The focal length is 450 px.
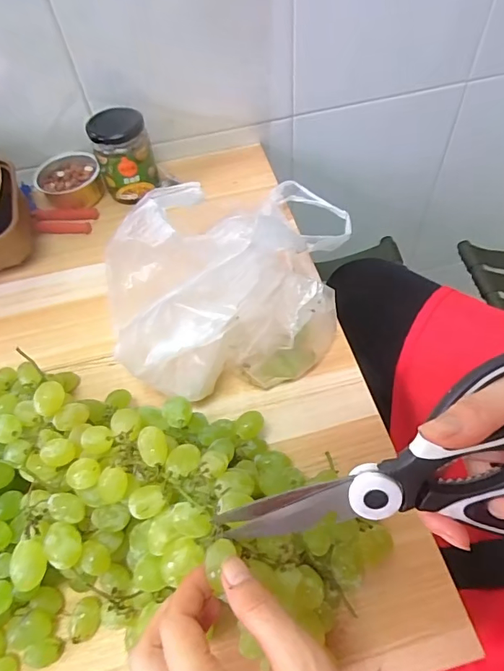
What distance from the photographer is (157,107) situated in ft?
1.826

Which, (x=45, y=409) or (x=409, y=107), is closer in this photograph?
(x=45, y=409)

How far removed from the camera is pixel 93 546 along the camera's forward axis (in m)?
0.290

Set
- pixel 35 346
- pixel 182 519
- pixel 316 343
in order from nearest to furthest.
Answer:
1. pixel 182 519
2. pixel 316 343
3. pixel 35 346

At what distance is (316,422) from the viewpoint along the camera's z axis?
0.391 meters

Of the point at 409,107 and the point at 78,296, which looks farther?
the point at 409,107

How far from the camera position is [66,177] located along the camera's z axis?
584 millimetres

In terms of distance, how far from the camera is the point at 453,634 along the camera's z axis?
29.7 cm

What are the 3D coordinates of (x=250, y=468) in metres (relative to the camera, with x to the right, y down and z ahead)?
(-0.001, 0.092, 0.311)

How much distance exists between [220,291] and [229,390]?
4.35 inches

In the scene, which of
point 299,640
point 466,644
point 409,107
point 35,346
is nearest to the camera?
point 299,640

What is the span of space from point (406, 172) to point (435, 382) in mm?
477

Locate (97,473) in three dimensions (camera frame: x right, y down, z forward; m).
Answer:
(-0.097, 0.087, 0.283)

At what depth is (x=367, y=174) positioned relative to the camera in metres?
0.712

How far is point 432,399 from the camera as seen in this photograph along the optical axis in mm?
402

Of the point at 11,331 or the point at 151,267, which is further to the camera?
the point at 11,331

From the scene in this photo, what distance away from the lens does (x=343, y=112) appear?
61.4 centimetres

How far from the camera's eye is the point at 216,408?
0.404 m

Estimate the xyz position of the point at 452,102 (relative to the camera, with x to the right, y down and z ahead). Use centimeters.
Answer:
(28.8, -33.6, 64.9)

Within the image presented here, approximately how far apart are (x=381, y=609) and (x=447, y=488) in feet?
0.503

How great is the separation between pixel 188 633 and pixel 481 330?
35.3cm

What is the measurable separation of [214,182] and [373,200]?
322mm

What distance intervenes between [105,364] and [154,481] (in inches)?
8.01
